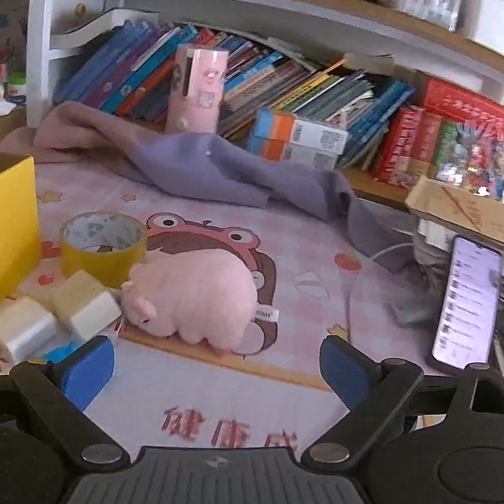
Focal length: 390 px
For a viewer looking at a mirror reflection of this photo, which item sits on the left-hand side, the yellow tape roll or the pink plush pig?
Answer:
the pink plush pig
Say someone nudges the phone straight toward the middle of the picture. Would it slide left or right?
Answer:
left
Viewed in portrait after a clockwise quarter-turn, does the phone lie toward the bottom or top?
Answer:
bottom
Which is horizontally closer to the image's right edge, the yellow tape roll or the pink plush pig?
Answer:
the pink plush pig
